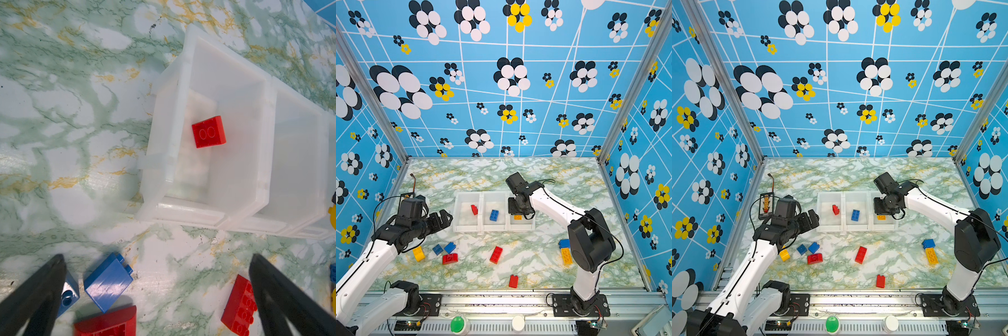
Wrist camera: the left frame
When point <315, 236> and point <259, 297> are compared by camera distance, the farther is point <315, 236>.
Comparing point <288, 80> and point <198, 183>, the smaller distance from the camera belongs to point <198, 183>.
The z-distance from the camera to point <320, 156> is 27 cm.
